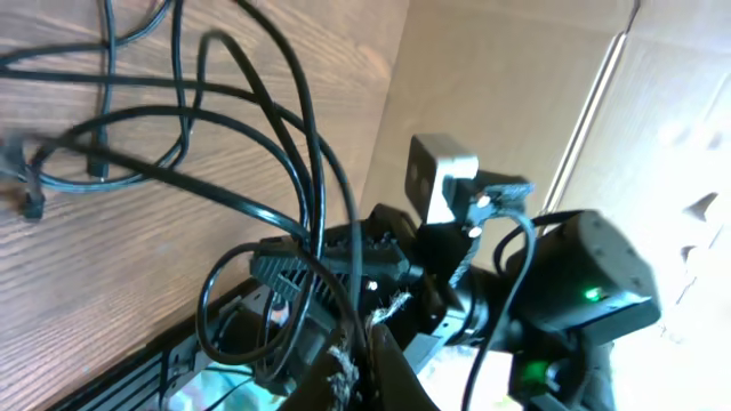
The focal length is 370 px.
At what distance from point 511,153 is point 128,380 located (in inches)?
31.09

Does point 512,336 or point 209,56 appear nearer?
point 512,336

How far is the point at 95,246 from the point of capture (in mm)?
295

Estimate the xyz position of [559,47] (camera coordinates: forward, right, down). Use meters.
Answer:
(0.760, 0.397, -0.328)

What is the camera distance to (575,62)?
0.76m

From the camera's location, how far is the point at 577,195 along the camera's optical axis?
0.81 metres

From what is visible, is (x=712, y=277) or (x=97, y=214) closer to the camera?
(x=97, y=214)

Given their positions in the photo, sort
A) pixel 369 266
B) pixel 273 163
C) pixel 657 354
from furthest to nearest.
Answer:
1. pixel 657 354
2. pixel 273 163
3. pixel 369 266

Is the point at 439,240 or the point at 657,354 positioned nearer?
the point at 439,240

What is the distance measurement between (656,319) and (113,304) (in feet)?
1.36

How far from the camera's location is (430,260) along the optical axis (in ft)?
0.74

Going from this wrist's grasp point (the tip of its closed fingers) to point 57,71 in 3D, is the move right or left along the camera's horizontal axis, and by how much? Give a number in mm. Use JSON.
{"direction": "left", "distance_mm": 194}

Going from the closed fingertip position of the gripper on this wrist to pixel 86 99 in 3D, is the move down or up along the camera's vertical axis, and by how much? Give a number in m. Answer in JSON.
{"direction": "up", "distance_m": 0.107}

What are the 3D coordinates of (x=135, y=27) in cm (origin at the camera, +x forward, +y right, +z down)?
(26.9, -16.9, -13.0)

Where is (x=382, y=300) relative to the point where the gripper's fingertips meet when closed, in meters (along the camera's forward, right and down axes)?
(0.117, 0.010, 0.020)

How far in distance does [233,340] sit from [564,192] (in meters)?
0.73

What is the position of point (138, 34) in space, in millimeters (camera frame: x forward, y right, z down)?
(271, -168, -126)

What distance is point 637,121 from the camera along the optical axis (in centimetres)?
74.2

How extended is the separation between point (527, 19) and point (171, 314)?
0.83 m

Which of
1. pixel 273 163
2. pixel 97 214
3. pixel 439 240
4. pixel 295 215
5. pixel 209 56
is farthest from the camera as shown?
pixel 295 215

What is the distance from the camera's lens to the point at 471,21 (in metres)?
0.80

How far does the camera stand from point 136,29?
0.27m

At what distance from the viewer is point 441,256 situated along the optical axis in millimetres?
221

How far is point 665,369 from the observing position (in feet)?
2.71

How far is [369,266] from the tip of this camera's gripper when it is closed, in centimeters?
10.7

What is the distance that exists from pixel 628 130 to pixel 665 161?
94 millimetres
